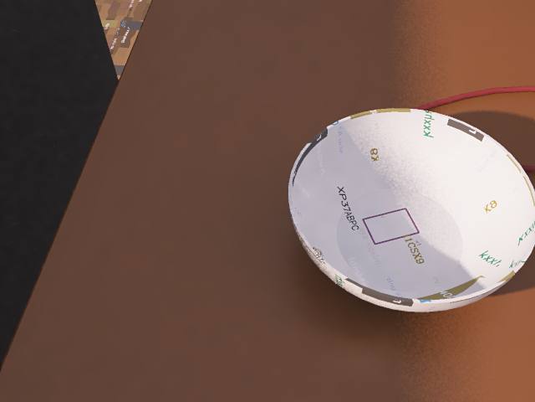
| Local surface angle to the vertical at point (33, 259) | 0° |
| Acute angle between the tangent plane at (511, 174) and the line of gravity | 12° |
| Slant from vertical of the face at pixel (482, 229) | 47° |
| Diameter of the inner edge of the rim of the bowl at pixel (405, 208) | 11 cm |
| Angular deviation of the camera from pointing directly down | 38° |
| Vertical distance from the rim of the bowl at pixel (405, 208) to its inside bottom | 4 cm |
